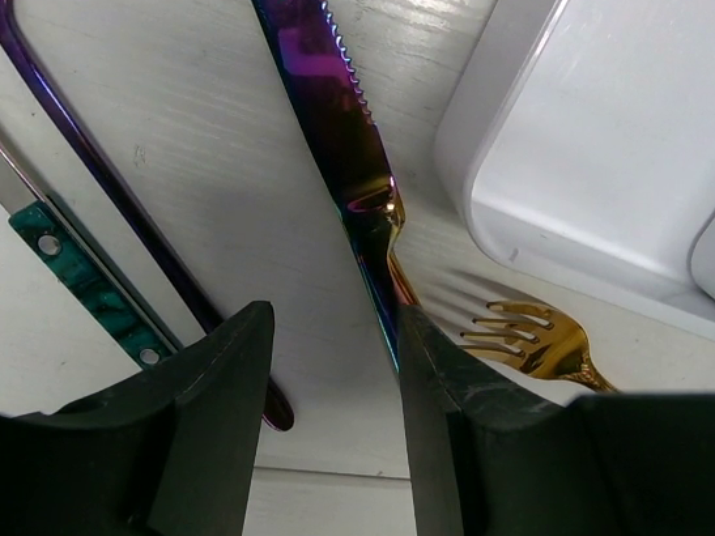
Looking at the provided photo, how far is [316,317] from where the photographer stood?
0.571ft

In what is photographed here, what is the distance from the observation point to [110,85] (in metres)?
0.138

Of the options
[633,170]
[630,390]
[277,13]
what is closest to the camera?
[277,13]

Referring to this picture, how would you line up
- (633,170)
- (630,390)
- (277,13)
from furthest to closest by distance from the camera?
(630,390)
(633,170)
(277,13)

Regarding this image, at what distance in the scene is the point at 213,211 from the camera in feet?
0.510

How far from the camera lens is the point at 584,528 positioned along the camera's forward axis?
0.040 metres

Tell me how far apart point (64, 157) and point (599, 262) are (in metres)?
0.162

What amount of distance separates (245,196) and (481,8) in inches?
3.30

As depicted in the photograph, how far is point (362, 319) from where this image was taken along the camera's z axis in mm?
175

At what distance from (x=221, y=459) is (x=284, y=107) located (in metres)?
0.093

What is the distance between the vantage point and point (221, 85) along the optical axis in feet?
0.456

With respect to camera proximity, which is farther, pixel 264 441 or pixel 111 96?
pixel 264 441

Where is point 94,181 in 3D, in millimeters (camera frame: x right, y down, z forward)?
(-78, -26, 149)

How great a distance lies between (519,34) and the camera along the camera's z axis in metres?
0.109

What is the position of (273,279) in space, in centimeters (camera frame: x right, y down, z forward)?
(-2.7, 0.4, 16.7)

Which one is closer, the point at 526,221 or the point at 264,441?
the point at 526,221

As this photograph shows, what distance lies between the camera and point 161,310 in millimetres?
170

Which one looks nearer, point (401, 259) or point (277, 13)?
point (277, 13)

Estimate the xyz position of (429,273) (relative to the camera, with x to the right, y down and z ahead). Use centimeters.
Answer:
(2.3, 0.2, 16.8)

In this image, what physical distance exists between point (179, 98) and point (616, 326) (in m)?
0.161

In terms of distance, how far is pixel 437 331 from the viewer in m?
0.118

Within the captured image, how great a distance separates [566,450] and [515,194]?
123 millimetres

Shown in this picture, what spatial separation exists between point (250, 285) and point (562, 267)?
0.096 metres
